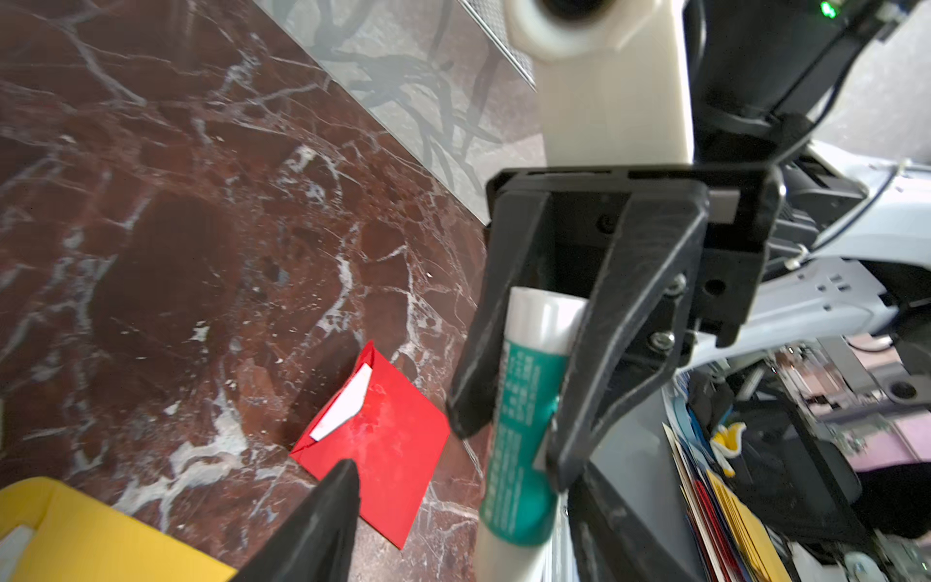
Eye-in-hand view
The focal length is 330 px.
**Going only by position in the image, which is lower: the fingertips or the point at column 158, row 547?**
the point at column 158, row 547

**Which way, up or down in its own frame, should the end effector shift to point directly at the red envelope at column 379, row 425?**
down

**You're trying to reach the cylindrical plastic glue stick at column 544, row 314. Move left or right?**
right

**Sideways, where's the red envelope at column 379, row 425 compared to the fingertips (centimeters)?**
7.2 centimeters to the left

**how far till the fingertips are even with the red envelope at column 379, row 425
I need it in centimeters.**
approximately 14.0 centimeters

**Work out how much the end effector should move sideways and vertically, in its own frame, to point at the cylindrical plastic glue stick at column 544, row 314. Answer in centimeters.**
2.2 centimeters to the right and 4.3 centimeters up

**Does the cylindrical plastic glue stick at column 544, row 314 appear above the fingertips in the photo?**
yes

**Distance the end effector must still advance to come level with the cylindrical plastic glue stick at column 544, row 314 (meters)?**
approximately 0.013 meters

